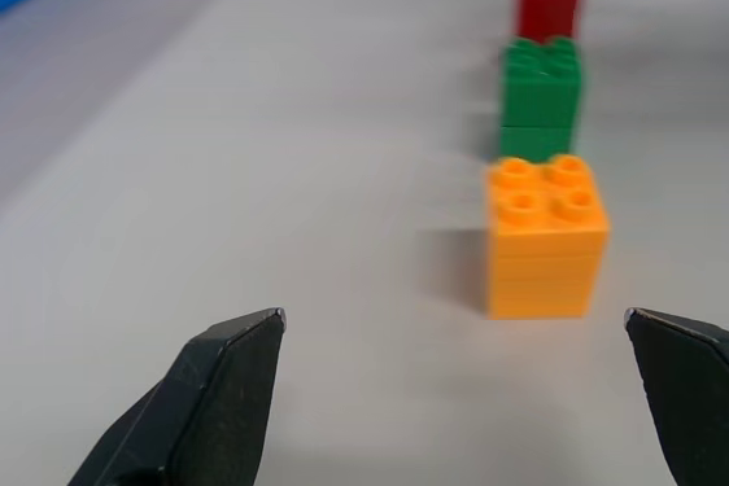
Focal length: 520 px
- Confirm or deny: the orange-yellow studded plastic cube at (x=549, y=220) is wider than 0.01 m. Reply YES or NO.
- YES
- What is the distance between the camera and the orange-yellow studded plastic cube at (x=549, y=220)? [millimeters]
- 138 mm
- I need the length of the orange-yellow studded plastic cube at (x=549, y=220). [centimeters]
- 4.6 cm
